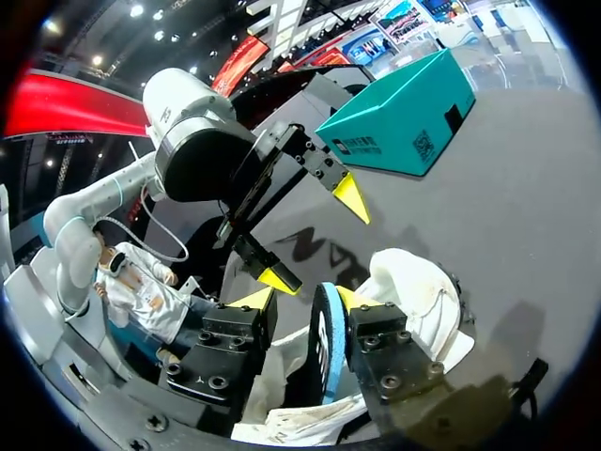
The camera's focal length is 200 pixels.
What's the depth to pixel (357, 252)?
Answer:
12.0 in
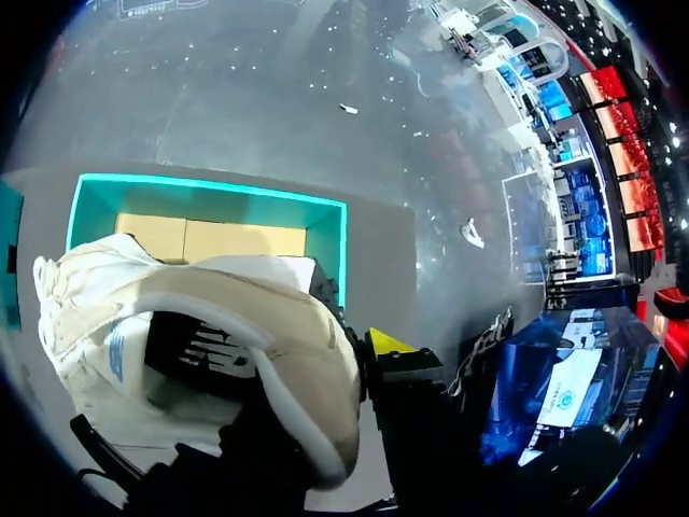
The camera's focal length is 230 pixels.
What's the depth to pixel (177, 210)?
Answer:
10.1 in
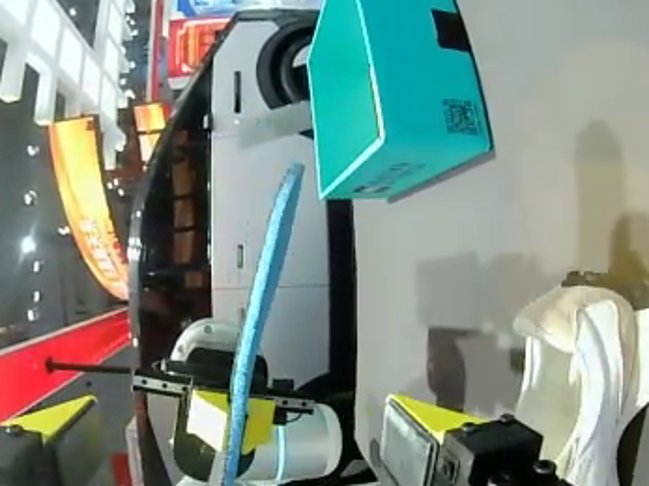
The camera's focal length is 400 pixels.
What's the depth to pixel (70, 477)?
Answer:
2.6 in
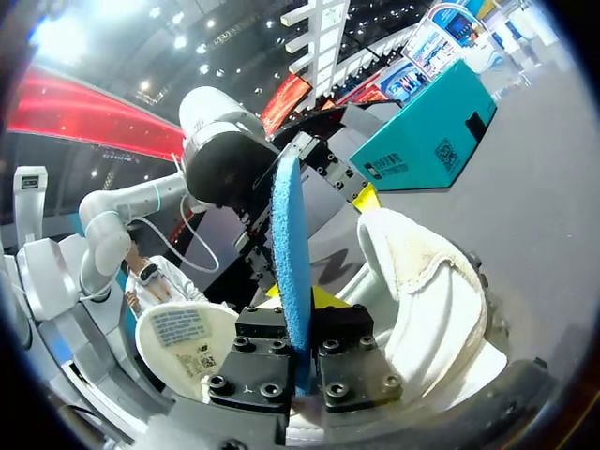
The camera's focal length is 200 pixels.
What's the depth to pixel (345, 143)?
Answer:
98.1 in
